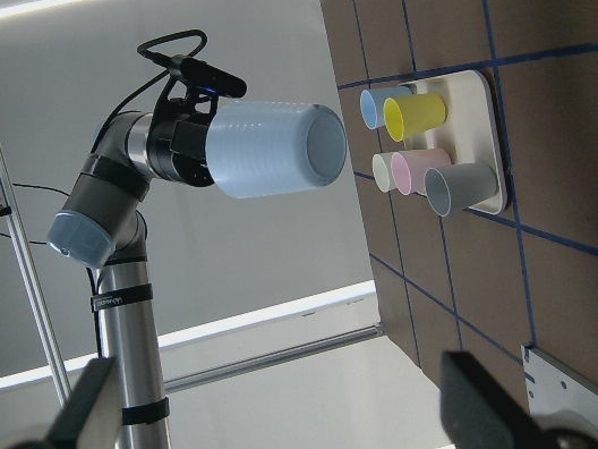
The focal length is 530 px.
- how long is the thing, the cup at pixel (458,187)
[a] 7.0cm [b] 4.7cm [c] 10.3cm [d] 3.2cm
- [c]
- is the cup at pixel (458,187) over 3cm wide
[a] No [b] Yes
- [b]
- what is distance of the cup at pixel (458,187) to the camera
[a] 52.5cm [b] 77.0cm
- [b]
